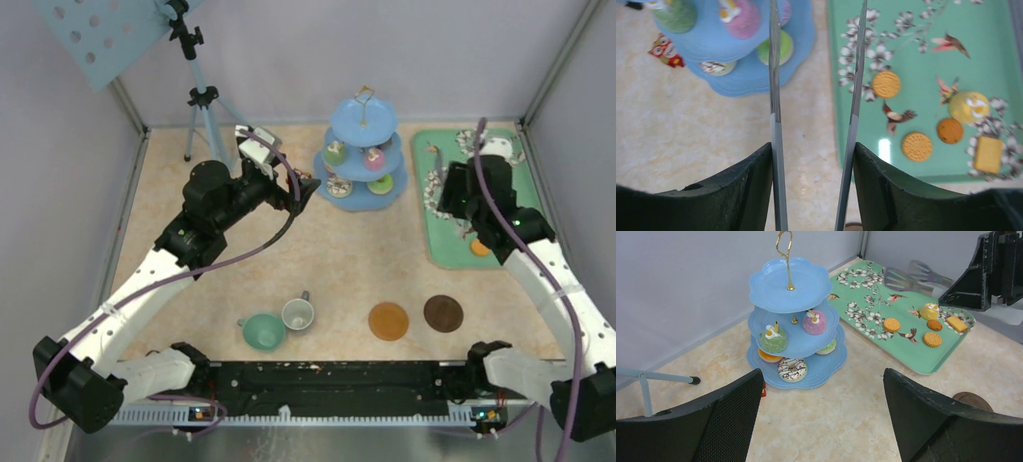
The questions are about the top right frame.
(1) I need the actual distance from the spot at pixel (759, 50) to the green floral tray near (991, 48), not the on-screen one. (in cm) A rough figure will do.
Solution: 41cm.
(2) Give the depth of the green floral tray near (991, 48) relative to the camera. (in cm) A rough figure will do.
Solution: 36cm.
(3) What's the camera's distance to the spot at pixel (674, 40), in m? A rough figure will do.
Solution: 0.31m.
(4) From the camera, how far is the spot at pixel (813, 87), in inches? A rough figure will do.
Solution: 15in.
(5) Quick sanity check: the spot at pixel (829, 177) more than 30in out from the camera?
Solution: No.
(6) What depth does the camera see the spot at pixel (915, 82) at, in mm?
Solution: 366mm.
